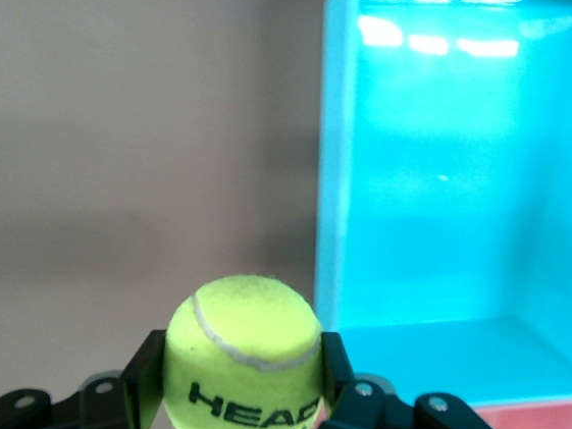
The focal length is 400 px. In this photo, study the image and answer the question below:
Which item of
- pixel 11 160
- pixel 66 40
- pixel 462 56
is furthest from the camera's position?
pixel 462 56

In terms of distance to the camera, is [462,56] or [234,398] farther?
[462,56]

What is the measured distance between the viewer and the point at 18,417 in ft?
0.322

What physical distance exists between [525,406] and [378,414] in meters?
0.296

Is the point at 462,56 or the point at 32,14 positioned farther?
the point at 462,56

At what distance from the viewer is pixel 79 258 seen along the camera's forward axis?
0.332 m

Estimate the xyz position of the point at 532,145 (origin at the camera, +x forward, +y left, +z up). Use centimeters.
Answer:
(36.0, -22.3, 6.3)

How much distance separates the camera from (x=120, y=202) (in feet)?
1.056

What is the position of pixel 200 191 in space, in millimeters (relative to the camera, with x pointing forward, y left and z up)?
(328, 72, 20)

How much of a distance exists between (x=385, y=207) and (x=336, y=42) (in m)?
0.152

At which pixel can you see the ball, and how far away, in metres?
(245, 359), 0.126 metres

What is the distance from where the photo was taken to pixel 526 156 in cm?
36.3

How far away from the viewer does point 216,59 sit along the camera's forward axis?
29.7cm

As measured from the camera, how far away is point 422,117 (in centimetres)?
33.8

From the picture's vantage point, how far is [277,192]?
338 mm

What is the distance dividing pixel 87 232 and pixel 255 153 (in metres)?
0.157

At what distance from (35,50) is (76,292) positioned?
0.200m

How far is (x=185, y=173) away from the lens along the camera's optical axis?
1.056 ft
